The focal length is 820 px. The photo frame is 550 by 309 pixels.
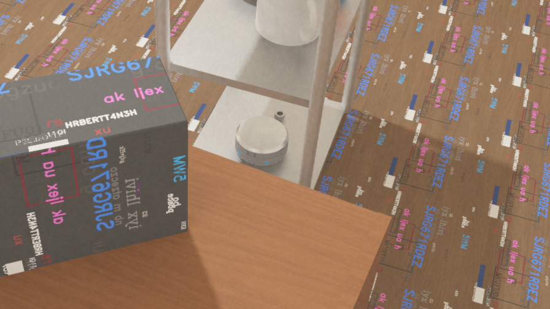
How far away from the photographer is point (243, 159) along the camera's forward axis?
4.268 feet

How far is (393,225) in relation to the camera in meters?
1.252

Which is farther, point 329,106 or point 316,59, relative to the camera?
point 329,106

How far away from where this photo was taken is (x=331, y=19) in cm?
92.9

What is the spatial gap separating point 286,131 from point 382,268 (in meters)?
0.272

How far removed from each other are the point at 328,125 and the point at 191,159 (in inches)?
31.81

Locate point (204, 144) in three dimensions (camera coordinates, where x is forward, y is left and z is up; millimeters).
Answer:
(1324, 115, 16)

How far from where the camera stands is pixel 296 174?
1.293 metres

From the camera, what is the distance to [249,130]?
1304 millimetres

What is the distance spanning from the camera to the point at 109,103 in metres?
0.472

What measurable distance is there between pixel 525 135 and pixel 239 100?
49.7cm

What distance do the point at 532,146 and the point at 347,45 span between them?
0.391 meters

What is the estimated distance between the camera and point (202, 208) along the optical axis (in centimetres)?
55.5

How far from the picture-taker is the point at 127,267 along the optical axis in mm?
516

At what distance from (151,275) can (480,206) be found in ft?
2.875

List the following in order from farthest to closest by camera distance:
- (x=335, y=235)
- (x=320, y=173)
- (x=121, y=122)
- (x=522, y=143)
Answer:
(x=522, y=143)
(x=320, y=173)
(x=335, y=235)
(x=121, y=122)

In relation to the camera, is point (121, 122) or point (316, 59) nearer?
point (121, 122)

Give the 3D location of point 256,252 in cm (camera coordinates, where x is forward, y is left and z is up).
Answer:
(53.2, 1.2, -6.4)

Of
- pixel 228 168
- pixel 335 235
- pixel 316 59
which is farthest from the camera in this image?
pixel 316 59

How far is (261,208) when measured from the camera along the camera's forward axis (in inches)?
21.99

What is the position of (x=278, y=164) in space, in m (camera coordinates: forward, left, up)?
(1.306, -0.006, -0.015)

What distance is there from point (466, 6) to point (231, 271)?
128.5cm

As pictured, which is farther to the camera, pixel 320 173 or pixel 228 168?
pixel 320 173
